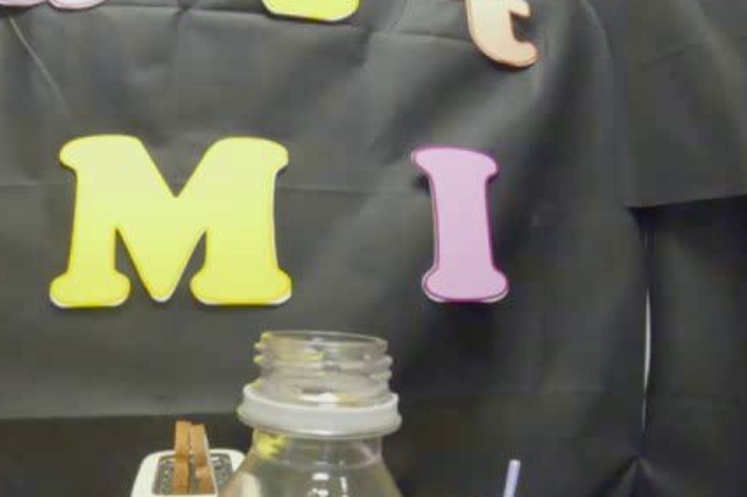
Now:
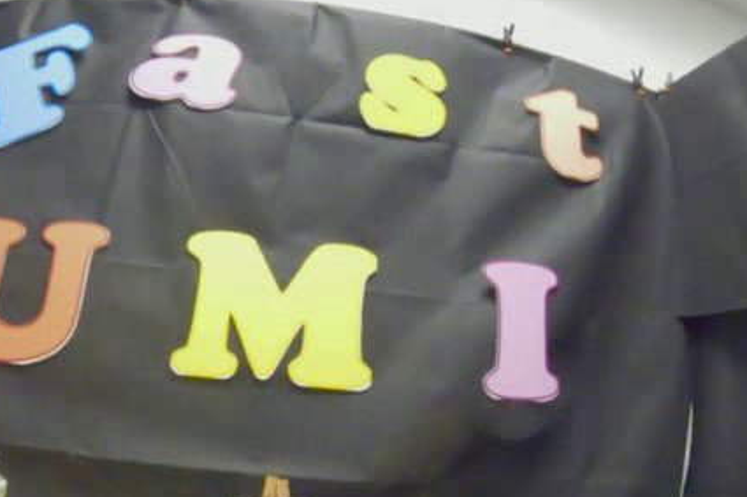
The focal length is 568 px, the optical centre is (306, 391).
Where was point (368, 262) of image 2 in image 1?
[276, 155]
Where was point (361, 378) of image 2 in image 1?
[278, 288]
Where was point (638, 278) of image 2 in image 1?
[583, 168]
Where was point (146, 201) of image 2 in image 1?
[10, 114]
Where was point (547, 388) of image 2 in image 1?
[495, 288]
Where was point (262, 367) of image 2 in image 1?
[160, 287]
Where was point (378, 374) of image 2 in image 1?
[298, 283]
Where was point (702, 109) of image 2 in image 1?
[643, 2]
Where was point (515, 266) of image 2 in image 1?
[449, 152]
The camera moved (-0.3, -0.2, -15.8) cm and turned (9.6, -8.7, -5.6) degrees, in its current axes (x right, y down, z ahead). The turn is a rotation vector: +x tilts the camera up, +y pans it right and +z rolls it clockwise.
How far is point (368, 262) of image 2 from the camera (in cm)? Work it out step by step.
In image 1: (276, 155)
Lens distortion: too large to triangulate
Depth by eye: about 101.3 cm
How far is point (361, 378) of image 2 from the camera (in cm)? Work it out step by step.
In image 1: (278, 288)
Lens distortion: too large to triangulate
Depth by eye: about 97.8 cm
